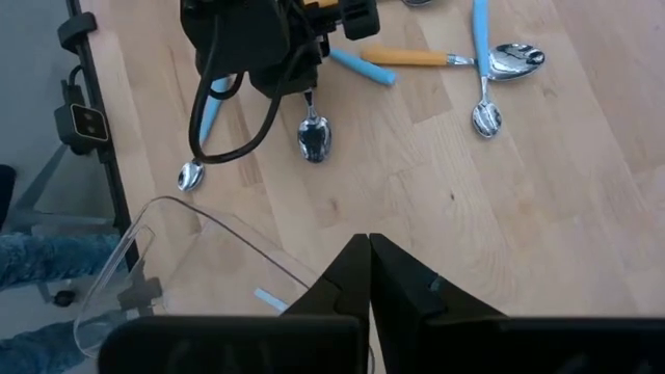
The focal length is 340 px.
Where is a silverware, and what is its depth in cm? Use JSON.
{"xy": [315, 135], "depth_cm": 37.4}
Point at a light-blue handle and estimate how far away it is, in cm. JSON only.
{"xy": [379, 74], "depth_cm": 38.3}
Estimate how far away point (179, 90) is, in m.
0.435
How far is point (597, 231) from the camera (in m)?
0.339
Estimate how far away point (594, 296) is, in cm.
33.5
